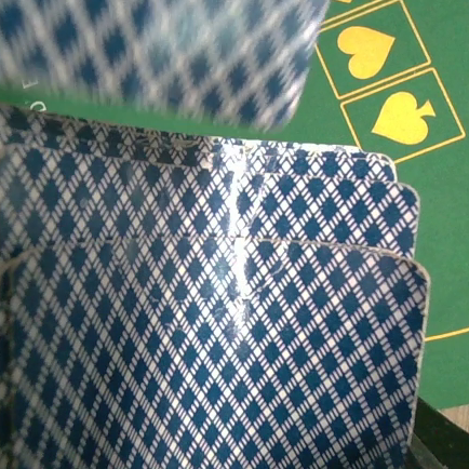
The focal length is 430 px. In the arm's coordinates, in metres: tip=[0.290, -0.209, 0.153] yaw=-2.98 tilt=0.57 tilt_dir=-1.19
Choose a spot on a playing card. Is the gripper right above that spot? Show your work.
Playing card: pixel (300, 382)
Where the gripper would land: (219, 367)
Gap right in the image: about 0.017 m
Gap up in the image: about 0.005 m (measured in the arm's xy plane; from this camera angle, the point appears below the landing spot)
Image right, in the arm's axes = (cos(yaw), sin(yaw)) = (cos(-2.98), sin(-2.98)) = (-0.987, -0.161)
Image up, in the arm's axes = (-sin(yaw), cos(yaw)) = (0.161, -0.987)
Move = gap right * image right + gap up * image up = 0.017 * (-0.987, -0.161) + 0.005 * (0.161, -0.987) = (-0.016, -0.008) m
New position = tip + move = (0.290, -0.209) + (-0.016, -0.008) = (0.274, -0.217) m
Length of the move = sqrt((-0.016)^2 + (-0.008)^2) = 0.018 m
Lined up (within 0.02 m)? 0.018 < 0.02, so yes
